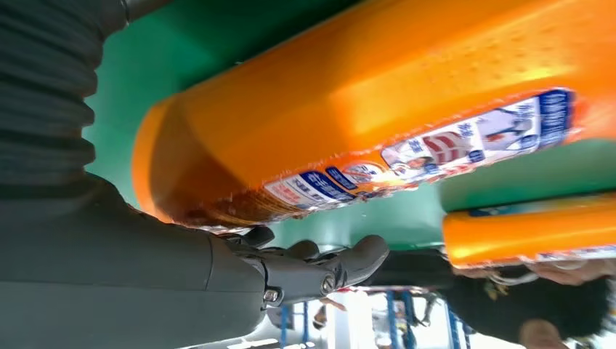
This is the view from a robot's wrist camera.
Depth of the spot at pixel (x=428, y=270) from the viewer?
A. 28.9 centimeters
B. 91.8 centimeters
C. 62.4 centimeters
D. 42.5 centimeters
B
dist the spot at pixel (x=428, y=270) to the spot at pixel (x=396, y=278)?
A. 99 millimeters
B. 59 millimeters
A
